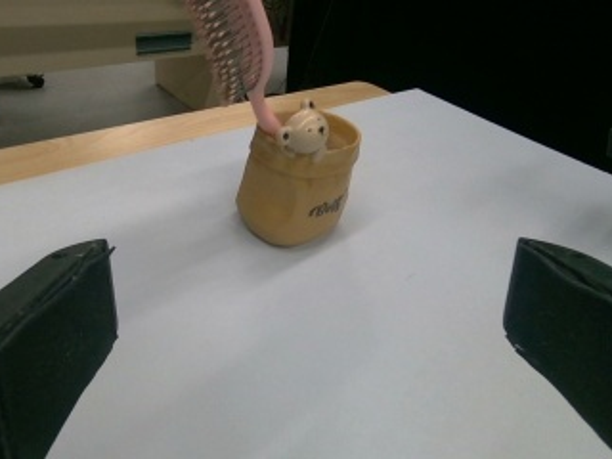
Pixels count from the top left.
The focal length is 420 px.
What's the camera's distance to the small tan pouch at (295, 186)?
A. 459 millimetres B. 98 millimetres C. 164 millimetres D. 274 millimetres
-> D
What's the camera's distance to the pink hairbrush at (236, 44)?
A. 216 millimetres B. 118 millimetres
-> A
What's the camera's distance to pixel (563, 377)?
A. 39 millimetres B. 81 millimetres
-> B
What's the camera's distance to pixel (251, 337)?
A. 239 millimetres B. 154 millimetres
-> A
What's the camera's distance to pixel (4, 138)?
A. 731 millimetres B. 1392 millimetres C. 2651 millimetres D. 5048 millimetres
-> B
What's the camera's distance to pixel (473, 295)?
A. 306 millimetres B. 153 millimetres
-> A
